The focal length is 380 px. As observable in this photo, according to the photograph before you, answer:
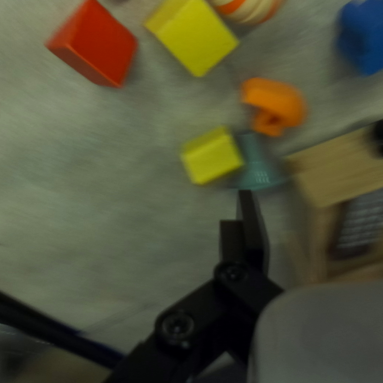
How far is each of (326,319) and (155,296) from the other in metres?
0.426

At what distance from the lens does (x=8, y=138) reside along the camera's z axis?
28.1 cm

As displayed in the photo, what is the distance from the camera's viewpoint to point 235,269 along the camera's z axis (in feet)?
0.350

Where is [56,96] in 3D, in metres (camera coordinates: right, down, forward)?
(-0.093, -0.066, 0.266)

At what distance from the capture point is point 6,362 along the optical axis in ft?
1.346

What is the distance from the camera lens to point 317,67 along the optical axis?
0.968ft

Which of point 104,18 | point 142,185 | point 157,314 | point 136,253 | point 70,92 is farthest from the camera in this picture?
point 157,314

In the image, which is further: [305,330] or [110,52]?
[110,52]

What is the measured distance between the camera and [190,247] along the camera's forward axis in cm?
42.4

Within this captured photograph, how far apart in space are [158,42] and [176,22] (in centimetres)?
4.5

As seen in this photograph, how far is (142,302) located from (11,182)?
0.793ft

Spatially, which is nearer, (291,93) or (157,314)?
(291,93)

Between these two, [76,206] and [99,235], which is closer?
[76,206]

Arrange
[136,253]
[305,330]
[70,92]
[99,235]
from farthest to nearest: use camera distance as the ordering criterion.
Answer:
[136,253] > [99,235] > [70,92] > [305,330]

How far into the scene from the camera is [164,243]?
40.7 cm

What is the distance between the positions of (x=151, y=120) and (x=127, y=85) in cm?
3.5

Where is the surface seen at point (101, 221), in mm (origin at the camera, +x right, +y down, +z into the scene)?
(-86, 29, 362)

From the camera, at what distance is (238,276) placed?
10.4cm

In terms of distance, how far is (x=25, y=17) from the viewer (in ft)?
0.748

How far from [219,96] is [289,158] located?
0.097 metres

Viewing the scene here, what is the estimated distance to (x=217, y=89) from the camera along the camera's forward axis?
0.289 meters

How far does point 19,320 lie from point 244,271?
41.6 centimetres

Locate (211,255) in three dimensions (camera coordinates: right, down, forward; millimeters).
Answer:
(24, 75, 443)
